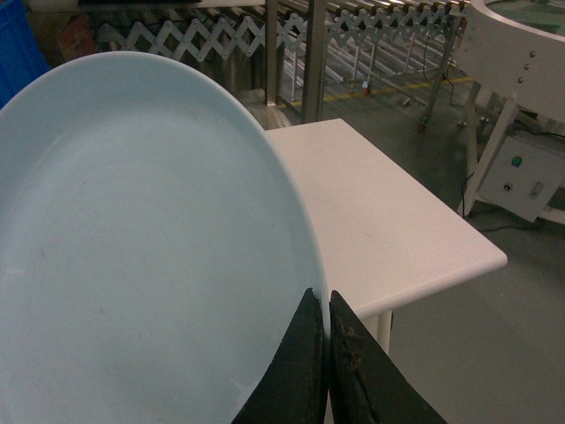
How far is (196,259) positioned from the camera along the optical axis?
124mm

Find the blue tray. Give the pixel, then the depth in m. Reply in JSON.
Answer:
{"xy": [151, 229], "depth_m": 0.132}

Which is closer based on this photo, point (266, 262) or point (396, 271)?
point (266, 262)

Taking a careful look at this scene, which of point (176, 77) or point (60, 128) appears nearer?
point (176, 77)

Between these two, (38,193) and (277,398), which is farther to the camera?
(38,193)

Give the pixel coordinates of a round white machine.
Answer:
[520, 53]

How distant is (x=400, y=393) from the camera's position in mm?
64

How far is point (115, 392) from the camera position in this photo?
0.427 feet

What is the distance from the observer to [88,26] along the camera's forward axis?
1206mm

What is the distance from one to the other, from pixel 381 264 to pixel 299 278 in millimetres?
409

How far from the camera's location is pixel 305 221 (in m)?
0.089

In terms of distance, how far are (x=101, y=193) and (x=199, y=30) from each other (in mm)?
1457

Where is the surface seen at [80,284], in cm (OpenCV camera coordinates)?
(-8.3, 2.6, 14.1)

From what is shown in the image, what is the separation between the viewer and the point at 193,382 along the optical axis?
12.0cm

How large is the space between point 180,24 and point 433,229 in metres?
1.287

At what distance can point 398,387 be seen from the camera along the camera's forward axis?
6.6 cm

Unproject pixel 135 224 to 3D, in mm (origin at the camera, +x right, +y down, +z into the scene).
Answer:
(-58, 2, 135)

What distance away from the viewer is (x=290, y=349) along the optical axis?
74 mm

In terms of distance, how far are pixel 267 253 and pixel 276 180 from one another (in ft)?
0.088
